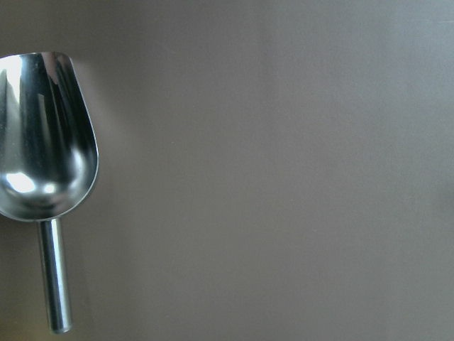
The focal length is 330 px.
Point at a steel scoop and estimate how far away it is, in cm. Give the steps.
Location: (47, 142)
Opposite edges: (48, 52), (48, 320)
Apparent span = 320 - 52 = 268 px
Actual span ~ 22.5 cm
Depth = focal length * actual span / apparent span = 330 * 22.5 / 268 = 27.7 cm
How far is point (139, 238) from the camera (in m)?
0.319
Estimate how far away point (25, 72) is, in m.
0.280
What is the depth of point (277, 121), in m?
0.320
